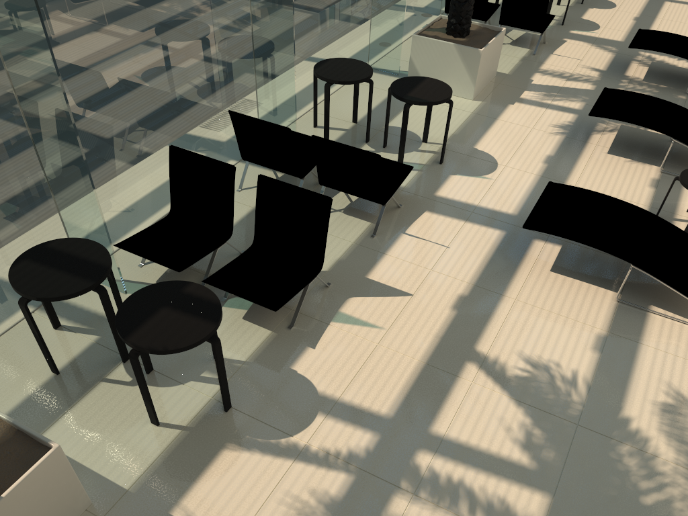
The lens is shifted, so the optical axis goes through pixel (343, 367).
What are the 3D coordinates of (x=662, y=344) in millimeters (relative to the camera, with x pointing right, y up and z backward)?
(2675, 191, -4926)

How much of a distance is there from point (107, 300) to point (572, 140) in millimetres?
6071

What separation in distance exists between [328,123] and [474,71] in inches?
95.1

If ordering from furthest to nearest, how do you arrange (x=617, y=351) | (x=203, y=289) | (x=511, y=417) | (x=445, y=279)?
1. (x=445, y=279)
2. (x=617, y=351)
3. (x=511, y=417)
4. (x=203, y=289)

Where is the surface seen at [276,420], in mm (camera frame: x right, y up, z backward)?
(-489, -390, -4239)

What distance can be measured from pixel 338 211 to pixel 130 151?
2.06 m

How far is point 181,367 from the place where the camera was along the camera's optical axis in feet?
15.0

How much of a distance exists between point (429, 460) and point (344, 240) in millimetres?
2603

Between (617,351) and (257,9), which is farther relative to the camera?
(257,9)

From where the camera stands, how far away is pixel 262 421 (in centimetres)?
423

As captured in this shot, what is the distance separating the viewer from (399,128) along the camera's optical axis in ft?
24.3

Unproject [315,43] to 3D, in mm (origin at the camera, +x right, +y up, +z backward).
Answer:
(-350, 3971, -7187)

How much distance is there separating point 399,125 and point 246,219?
9.13 feet

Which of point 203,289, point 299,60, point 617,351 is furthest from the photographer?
point 299,60

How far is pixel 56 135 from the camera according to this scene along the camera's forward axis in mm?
4146

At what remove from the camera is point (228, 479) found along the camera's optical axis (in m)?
3.90

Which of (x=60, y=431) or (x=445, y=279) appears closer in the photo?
(x=60, y=431)

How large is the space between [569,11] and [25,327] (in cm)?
1102

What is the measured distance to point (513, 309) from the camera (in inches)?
203

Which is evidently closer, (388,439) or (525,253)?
(388,439)

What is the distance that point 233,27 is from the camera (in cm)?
578

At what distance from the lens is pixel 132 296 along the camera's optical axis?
3.94m

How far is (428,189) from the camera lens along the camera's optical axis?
21.2 feet
